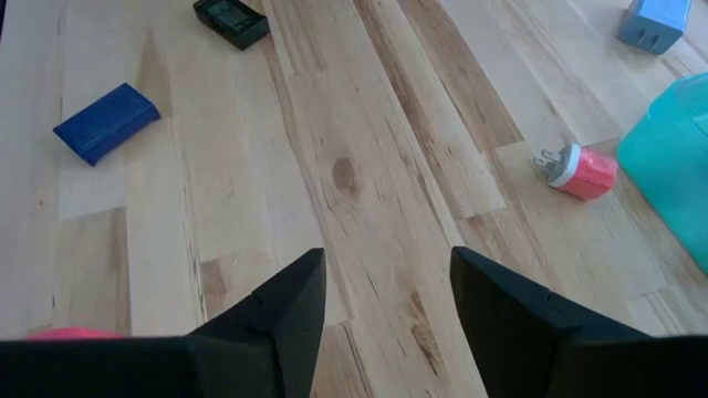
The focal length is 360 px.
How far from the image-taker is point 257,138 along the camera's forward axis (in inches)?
11.08

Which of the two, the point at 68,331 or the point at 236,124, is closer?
the point at 68,331

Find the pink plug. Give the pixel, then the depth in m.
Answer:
[576, 169], 0.252 m

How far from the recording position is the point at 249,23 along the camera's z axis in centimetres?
31.8

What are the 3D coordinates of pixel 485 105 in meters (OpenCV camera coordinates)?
(0.107, -0.081, 0.309)

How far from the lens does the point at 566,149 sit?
262 mm

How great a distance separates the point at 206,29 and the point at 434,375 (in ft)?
1.132

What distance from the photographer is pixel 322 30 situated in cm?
33.8

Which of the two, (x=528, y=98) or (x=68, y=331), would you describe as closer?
(x=68, y=331)

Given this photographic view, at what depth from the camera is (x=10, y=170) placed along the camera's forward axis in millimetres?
257

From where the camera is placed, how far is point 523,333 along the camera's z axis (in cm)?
6.8

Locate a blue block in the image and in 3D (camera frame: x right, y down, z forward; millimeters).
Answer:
(107, 119), at (-188, -59, 263)

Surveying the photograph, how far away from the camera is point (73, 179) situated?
10.13 inches

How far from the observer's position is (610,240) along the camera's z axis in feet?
0.852

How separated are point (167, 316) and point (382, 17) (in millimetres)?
317

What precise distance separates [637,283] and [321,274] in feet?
0.847

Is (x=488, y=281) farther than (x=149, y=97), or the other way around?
(x=149, y=97)

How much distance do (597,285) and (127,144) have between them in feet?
1.177

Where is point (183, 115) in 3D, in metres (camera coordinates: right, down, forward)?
(-0.144, -0.067, 0.287)
